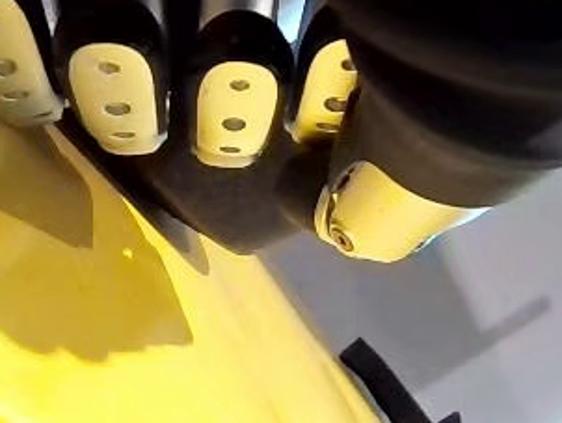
Camera-to-point at (309, 41) range? Round it. Tell me briefly.
The depth of the point at (309, 41) is 4 inches.

For my depth test, please say which of the point at (107, 228) and the point at (445, 209) is the farther object. Answer in a sentence.
Looking at the point at (107, 228) and the point at (445, 209), the one further back is the point at (107, 228).

Depth estimate for the point at (108, 297), please. Round it. Answer in a sentence.
Seen from the camera, the point at (108, 297) lies at a depth of 4 inches.

Report the depth value at the point at (129, 373). Round it. Answer in a sentence.
From where the picture was taken, the point at (129, 373) is about 3 inches away.

The point at (445, 209) and the point at (129, 373): distance? Round it. Answer in a sentence.
A string stretched from the point at (445, 209) to the point at (129, 373) would measure 2 inches.

depth from camera for the point at (82, 36)
Round it. Answer in a sentence.
The camera is separated from the point at (82, 36) by 3 inches.

